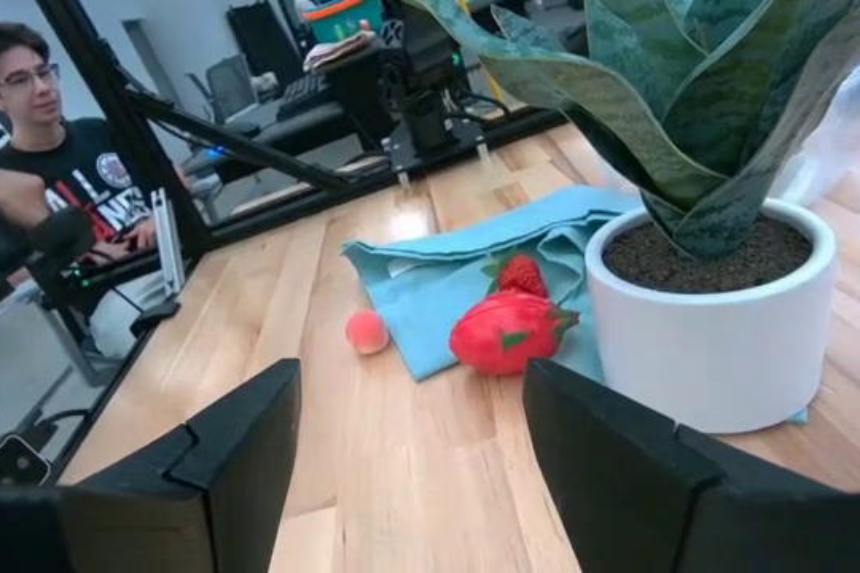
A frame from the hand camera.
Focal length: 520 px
Tell me the along-axis distance from the gripper's tips to the strawberry at (515, 276).
Answer:
26.0 centimeters
Project the fingertip-to-larger red fruit at (512, 328) vector onto the approach axis: how long is it?
Answer:
17.1 centimeters
Tell me if the white pot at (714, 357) is further right than the fingers.
Answer:
yes
Looking at the image, is the strawberry at (515, 276) situated on the gripper's left or right?
Answer:
right
From the fingertips, how far forward (along the gripper axis) is the white pot?
Answer:
9.1 centimeters
Does the direction the gripper faces take it within 4.7 centimeters of the larger red fruit at (512, 328)?
Answer:
no
